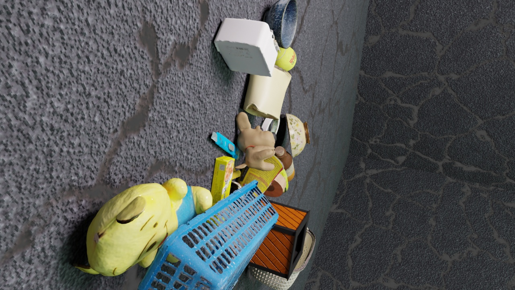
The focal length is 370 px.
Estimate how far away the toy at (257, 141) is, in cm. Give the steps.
Endpoints: (242, 111), (242, 168)
True size ≈ 12.8 cm
Size in the image = 168 − 111 = 57 px
Distance from the camera = focal length × true size ÷ size in the image = 370 × 12.8 ÷ 57 = 83.1 cm
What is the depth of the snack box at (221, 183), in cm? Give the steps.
Endpoints: (222, 156), (215, 204)
True size ≈ 10.6 cm
Size in the image = √((222 − 215)² + (204 − 156)²) = 49 px
Distance from the camera = focal length × true size ÷ size in the image = 370 × 10.6 ÷ 49 = 80.0 cm
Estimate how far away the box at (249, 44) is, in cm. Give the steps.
Endpoints: (214, 44), (277, 44)
True size ≈ 11.8 cm
Size in the image = 277 − 214 = 63 px
Distance from the camera = focal length × true size ÷ size in the image = 370 × 11.8 ÷ 63 = 69.3 cm
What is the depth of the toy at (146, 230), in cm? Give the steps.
Endpoints: (86, 273), (183, 181)
True size ≈ 18.6 cm
Size in the image = √((183 − 86)² + (273 − 181)²) = 134 px
Distance from the camera = focal length × true size ÷ size in the image = 370 × 18.6 ÷ 134 = 51.4 cm
